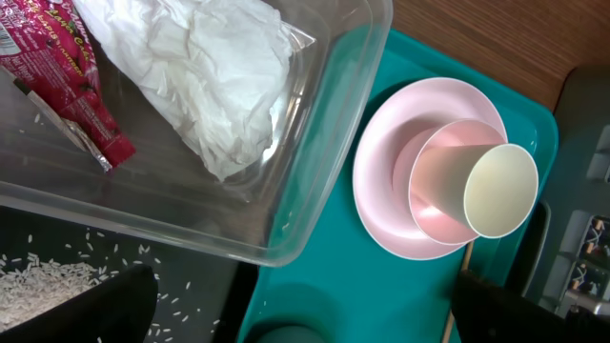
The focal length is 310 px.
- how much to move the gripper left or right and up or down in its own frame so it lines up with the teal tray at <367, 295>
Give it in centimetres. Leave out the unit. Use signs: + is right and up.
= [6.8, -19.9]
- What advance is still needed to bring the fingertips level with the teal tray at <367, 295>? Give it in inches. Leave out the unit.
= 6.9
